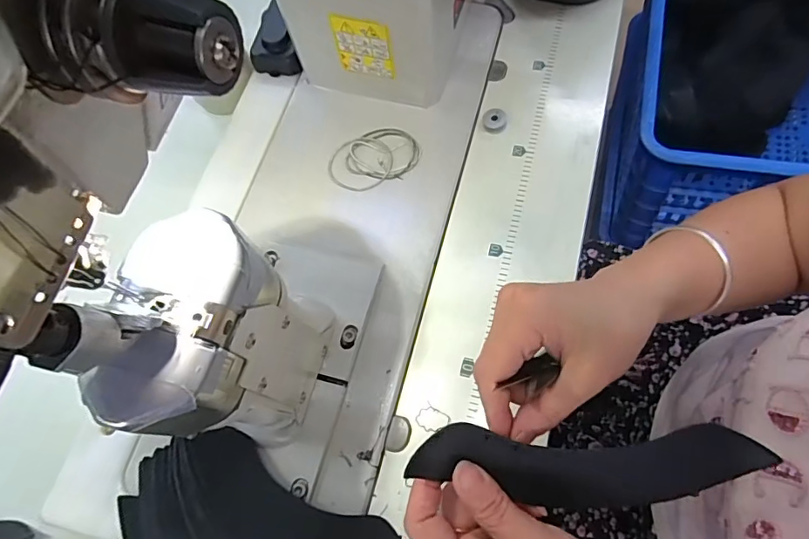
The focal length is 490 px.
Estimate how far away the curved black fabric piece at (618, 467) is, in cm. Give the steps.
Edges: (405, 467), (774, 467)
Physical size ≈ 18.1 cm
Apparent size = 774 − 405 = 369 px
Distance = focal length × physical size ÷ apparent size = 490 × 18.1 ÷ 369 = 24.0 cm
